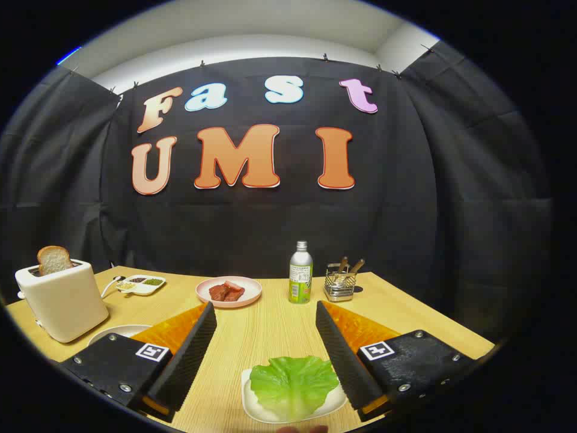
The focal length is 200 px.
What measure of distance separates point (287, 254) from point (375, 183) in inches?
20.59

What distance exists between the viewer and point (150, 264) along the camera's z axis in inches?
33.07

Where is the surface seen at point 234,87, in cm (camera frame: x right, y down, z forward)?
(-25.0, -77.2, 78.0)

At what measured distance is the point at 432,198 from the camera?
0.694m

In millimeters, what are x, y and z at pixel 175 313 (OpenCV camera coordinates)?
(-284, 288, 388)

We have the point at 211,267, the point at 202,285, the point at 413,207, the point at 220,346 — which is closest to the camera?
the point at 220,346

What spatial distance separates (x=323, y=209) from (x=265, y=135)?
441 millimetres

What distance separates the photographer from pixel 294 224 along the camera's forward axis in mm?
816

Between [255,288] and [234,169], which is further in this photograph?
[234,169]

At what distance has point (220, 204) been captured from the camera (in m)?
0.808

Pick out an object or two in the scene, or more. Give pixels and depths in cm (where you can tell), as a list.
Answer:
- crinkled green lettuce leaf [293, 383]
- white tray [253, 409]
- pink plate [205, 296]: 50.7 cm
- bread slice [53, 260]
- toaster [63, 299]

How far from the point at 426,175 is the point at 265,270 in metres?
0.876

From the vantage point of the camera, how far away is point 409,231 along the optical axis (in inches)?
29.62

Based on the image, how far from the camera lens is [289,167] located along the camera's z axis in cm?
79.7

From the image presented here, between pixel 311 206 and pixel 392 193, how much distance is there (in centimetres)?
38.5

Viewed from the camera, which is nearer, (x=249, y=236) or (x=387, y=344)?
(x=387, y=344)

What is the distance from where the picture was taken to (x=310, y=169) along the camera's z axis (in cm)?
79.8

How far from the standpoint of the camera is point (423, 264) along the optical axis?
70.9 centimetres
